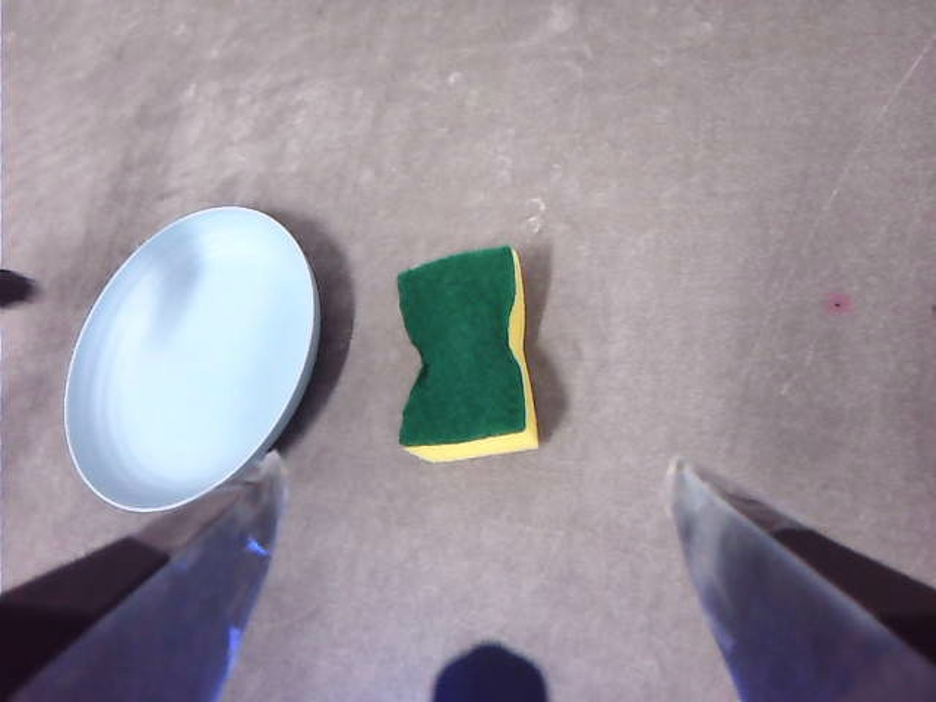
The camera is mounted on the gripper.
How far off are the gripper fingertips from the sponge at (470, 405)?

0.182 meters

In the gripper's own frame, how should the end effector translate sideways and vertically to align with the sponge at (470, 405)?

left 0.004 meters, down 0.067 meters

